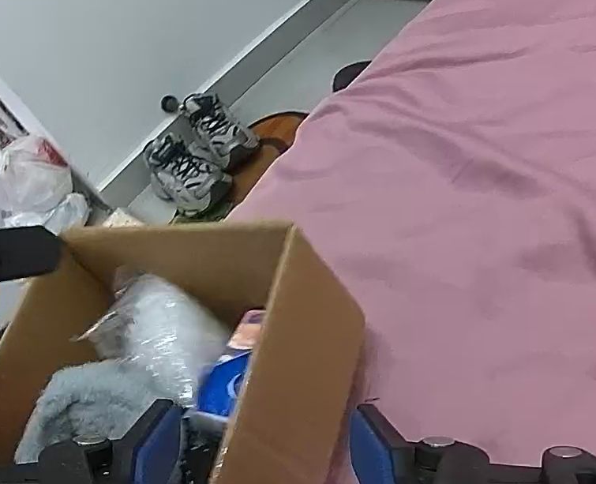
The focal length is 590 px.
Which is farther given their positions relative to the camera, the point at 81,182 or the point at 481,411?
the point at 81,182

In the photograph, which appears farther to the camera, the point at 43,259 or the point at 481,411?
the point at 481,411

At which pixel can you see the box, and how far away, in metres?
(286, 337), 0.221 metres

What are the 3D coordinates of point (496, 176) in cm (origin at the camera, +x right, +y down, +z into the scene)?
(11.1, -3.7, 31.4)

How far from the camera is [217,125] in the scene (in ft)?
3.999

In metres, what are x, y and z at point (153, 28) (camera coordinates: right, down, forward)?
(-0.323, -0.491, 1.255)

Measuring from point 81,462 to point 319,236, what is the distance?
278mm

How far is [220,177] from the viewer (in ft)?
3.751

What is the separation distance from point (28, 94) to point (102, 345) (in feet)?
3.371

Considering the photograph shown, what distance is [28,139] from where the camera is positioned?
124.0 cm

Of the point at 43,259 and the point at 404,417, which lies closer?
the point at 43,259

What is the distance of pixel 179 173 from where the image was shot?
3.821 ft

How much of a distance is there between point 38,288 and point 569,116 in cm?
32.1

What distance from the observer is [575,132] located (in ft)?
1.035

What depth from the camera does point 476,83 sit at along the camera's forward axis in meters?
0.381

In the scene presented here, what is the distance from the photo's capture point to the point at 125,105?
1283 millimetres

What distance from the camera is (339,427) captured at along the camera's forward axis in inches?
10.64

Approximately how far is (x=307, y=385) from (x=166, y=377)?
0.231ft
